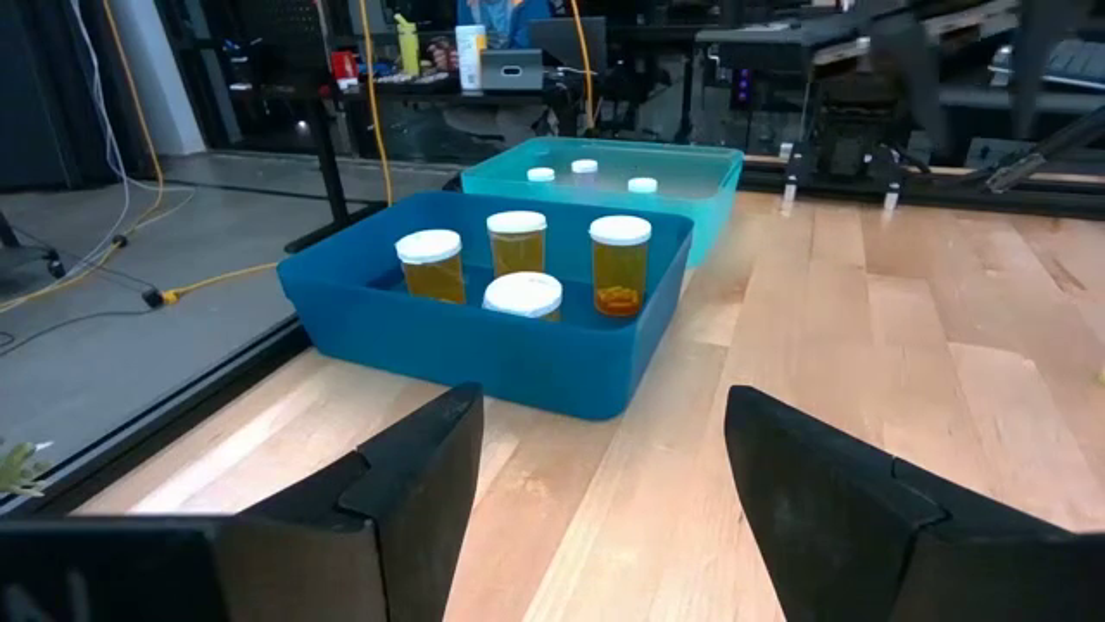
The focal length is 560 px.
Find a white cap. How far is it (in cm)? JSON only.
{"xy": [427, 247], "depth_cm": 39.0}
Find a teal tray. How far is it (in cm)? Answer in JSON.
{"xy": [696, 171], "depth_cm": 63.3}
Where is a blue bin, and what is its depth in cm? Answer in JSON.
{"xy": [565, 365], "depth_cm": 30.9}
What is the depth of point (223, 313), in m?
2.104
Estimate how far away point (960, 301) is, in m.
0.440
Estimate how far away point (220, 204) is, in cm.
321.9
